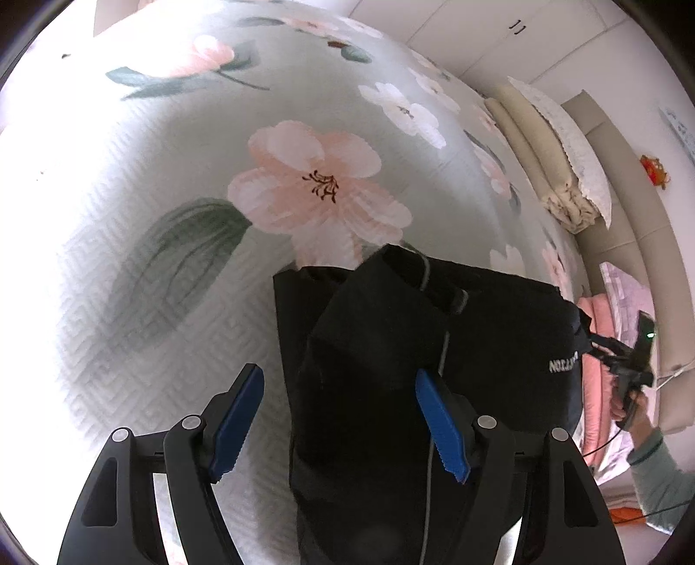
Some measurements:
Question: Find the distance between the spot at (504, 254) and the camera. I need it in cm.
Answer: 44.8

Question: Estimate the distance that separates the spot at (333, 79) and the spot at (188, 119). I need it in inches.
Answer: 11.1

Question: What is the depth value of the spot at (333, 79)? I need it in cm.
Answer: 36.5

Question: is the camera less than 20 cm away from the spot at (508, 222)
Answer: no

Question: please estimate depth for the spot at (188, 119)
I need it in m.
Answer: 0.221

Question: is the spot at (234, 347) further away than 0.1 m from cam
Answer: yes

